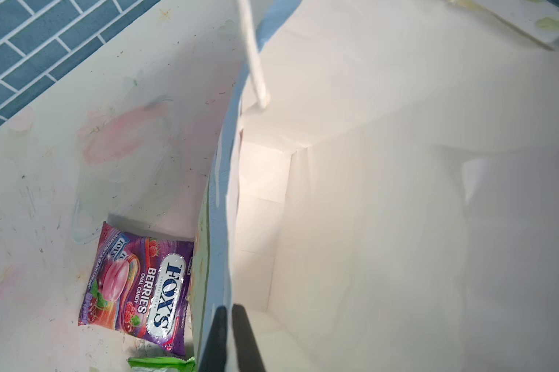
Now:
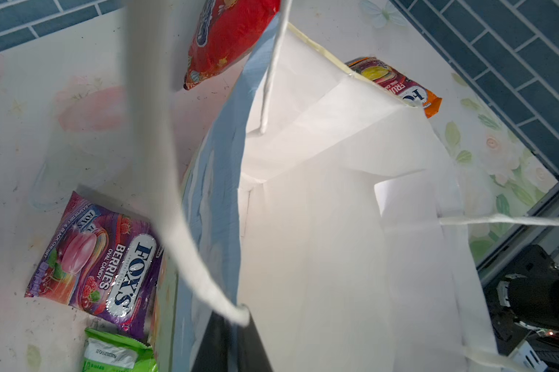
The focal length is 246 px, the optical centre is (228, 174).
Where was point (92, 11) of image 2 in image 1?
[97, 42]
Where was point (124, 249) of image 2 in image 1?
[155, 271]
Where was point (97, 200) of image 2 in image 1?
[125, 227]
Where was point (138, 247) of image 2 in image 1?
[168, 268]
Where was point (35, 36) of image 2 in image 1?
[54, 81]
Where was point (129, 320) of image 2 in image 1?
[170, 340]
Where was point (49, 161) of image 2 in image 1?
[81, 195]
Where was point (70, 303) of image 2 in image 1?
[116, 328]
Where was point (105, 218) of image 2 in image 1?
[134, 244]
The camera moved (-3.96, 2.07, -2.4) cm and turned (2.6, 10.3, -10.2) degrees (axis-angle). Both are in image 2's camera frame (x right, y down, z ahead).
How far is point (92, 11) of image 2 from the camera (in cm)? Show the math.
In image 1: (97, 42)
Lens distortion: small, but non-square pixels can throw off triangulation
Depth ≈ 49.5 cm
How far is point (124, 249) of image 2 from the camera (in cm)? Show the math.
In image 1: (155, 271)
Lens distortion: small, but non-square pixels can throw off triangulation
Depth ≈ 33.3 cm
